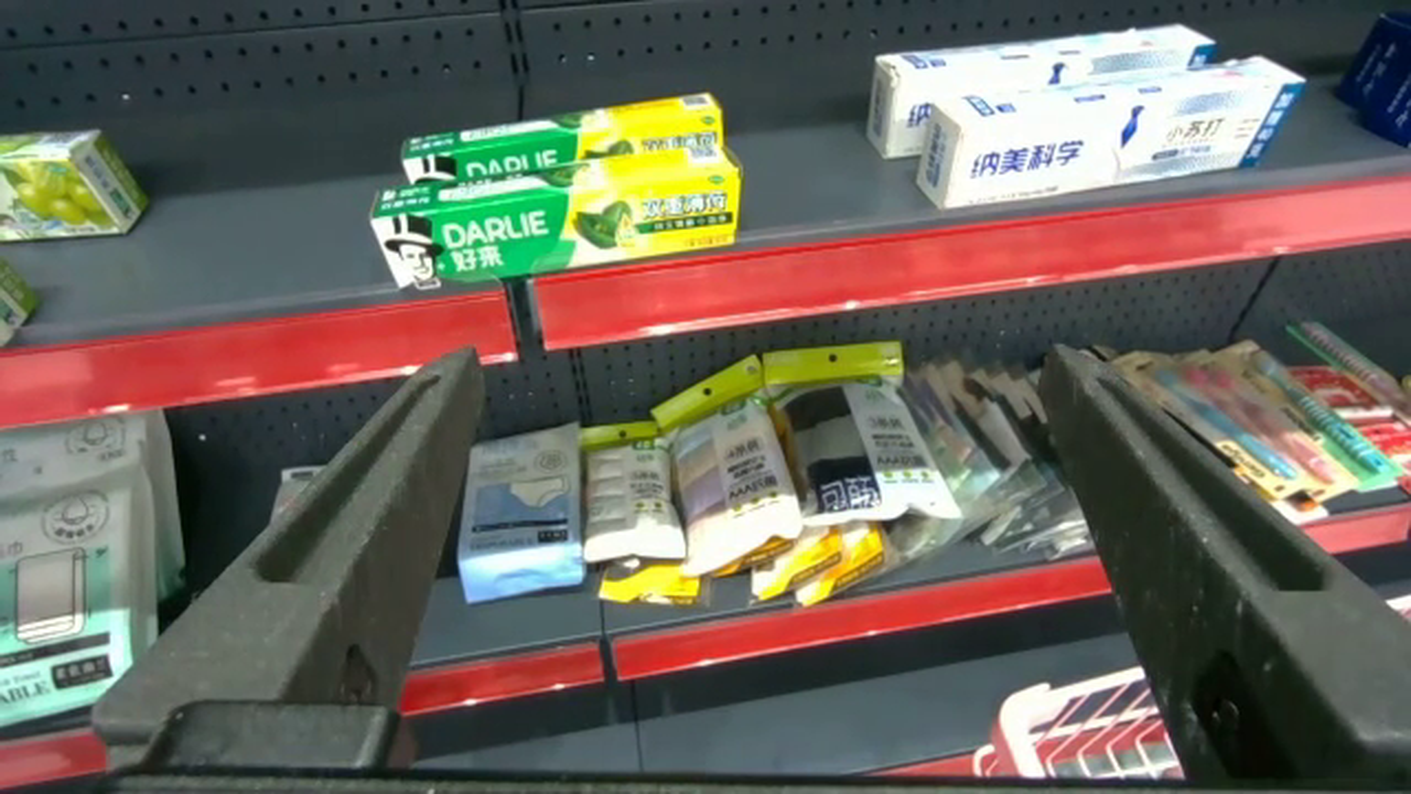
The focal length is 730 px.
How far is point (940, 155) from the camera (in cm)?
41.3
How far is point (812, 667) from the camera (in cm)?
100.8
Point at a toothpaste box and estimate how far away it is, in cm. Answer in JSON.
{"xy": [1074, 140], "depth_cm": 41.1}
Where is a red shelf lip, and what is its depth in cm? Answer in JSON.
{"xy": [741, 287], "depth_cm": 40.1}
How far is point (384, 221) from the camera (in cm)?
35.9
